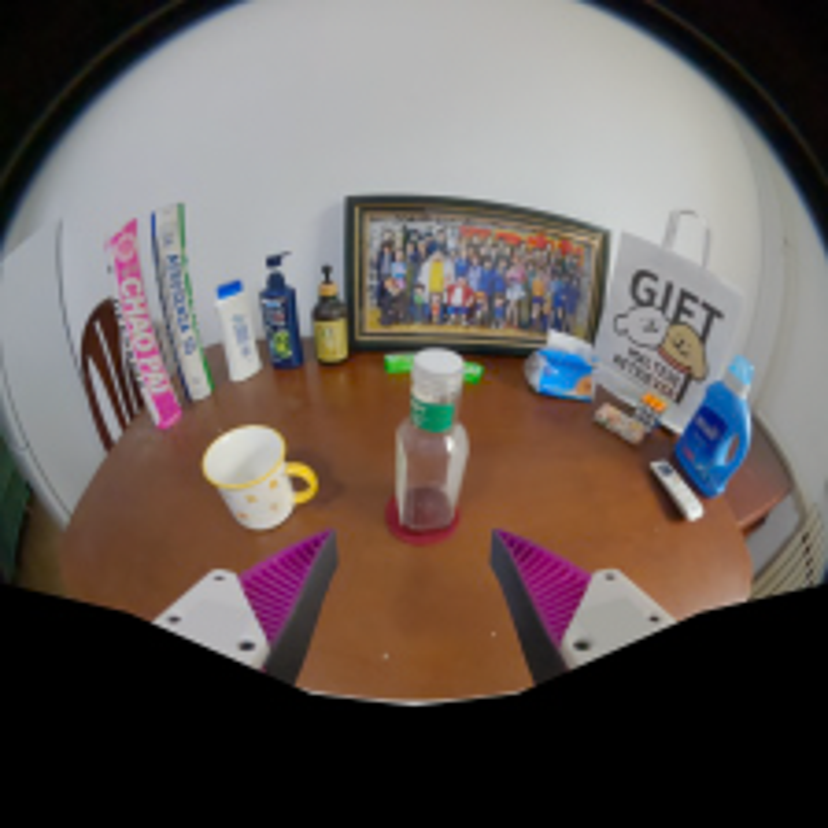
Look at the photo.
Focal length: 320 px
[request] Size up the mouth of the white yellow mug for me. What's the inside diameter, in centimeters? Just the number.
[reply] 8.9
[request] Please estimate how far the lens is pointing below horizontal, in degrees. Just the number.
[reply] 37
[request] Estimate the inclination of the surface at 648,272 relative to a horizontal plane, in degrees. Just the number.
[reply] 88
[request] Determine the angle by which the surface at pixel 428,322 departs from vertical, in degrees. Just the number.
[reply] 9
